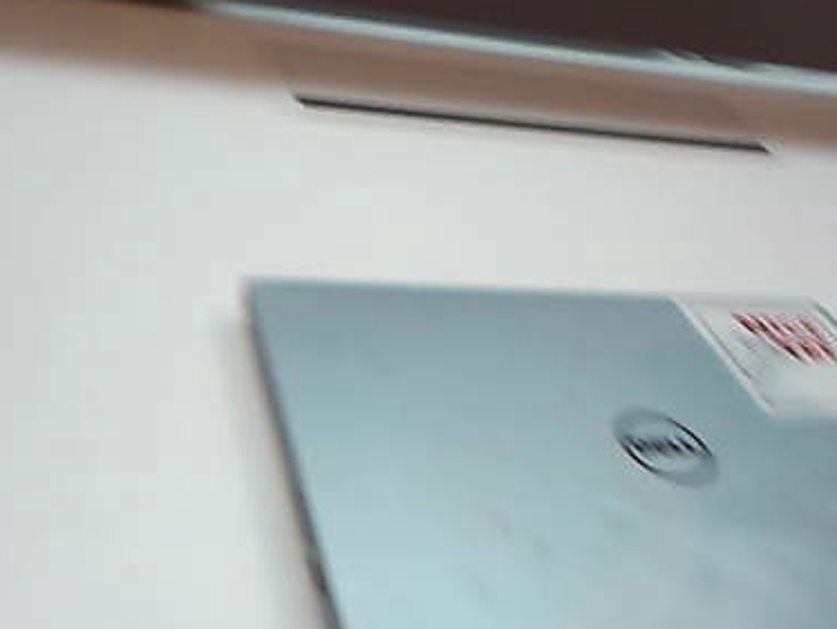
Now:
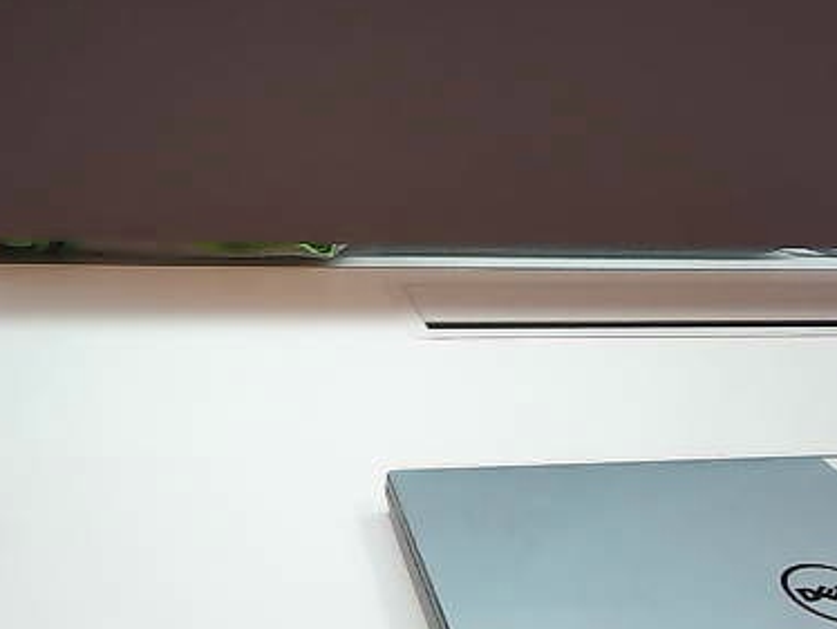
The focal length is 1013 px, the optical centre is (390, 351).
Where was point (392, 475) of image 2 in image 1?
[251, 283]
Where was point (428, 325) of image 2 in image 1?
[298, 99]
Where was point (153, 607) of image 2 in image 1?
out of view
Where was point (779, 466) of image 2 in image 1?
[634, 305]
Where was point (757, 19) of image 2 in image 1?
out of view
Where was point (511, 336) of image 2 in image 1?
[387, 125]
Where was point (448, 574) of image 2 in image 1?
[301, 403]
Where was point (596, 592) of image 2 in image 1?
[445, 432]
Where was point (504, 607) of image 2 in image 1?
[354, 444]
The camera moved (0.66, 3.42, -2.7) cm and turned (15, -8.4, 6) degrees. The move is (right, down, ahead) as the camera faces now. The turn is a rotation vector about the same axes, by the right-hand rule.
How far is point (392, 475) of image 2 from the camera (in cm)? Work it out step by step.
Same point in image 1: (251, 283)
Lens distortion: small
Corrected for the turn = (251, 283) rotated by (-15, 8.4, -6) degrees = (407, 558)
Disparity in y = 558 - 475 = 83 px
Pixels from centre = 558 - 351 = 207 px
Depth = (focal length * move down - pixels from centre * move ahead) / disparity = (1013 * 3.42 - 207 * (-2.7)) / 83 = (3464.46 - (-558.9)) / 83 = 4023.36 / 83 = 48.5 cm
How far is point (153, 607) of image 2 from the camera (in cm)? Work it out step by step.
Same point in image 1: out of view, so can't triangulate
Depth by eye ≈ 40.5 cm
